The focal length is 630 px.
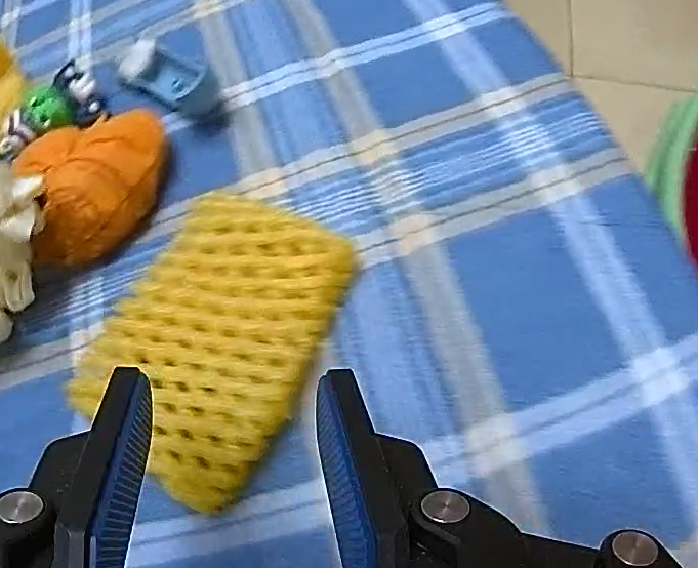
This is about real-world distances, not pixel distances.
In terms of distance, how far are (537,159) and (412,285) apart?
5.8 centimetres

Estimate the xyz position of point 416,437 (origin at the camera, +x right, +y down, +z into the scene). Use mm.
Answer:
(17, 38, 155)

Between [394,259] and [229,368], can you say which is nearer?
[229,368]

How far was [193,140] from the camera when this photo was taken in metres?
0.221

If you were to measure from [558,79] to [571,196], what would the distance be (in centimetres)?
5.0

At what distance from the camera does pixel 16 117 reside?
0.730ft

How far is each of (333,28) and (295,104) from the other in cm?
4.4

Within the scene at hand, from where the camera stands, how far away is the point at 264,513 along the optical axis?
0.151 m

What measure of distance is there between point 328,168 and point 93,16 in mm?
173

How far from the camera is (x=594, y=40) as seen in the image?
972 millimetres

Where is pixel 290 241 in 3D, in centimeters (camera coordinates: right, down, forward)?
(-1.6, -1.2, 17.2)

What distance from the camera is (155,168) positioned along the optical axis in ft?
0.661

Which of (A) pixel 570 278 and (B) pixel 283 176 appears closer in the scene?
(A) pixel 570 278

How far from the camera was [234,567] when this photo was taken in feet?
0.477

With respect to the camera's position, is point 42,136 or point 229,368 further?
point 42,136

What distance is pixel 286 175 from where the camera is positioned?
20.4cm

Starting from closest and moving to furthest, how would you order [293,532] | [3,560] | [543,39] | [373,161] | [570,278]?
[3,560] < [293,532] < [570,278] < [373,161] < [543,39]

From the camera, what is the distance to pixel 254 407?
5.93 inches

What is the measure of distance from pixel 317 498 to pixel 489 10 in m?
0.187

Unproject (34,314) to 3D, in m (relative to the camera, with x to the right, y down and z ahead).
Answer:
(-0.104, 0.012, 0.194)

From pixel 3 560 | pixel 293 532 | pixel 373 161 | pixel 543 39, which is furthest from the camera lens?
pixel 543 39

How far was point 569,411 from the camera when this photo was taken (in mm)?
151

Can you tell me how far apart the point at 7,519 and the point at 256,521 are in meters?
0.088
